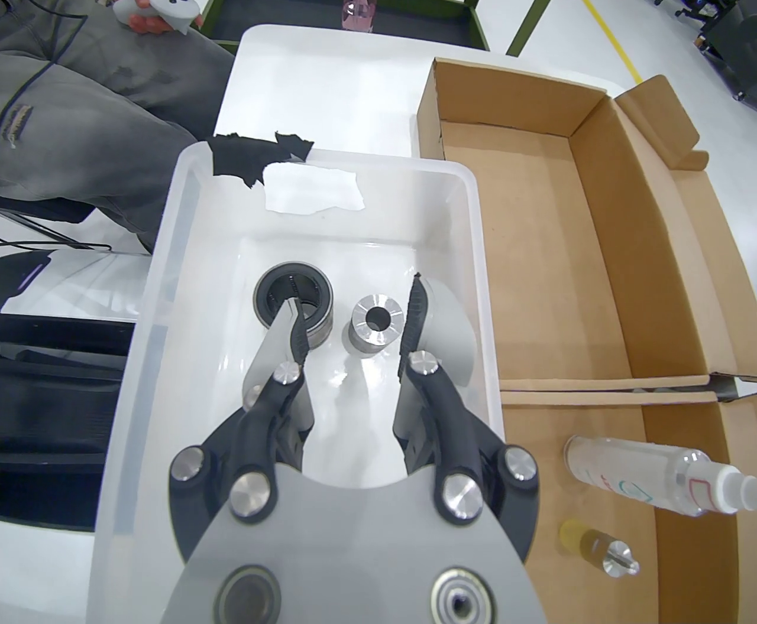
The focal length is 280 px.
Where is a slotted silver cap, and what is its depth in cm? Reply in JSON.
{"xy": [598, 551], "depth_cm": 18.1}
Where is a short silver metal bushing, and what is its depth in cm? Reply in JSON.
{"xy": [375, 321], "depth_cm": 21.7}
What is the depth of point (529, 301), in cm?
27.9
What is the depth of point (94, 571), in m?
0.107
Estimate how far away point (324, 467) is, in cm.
22.0
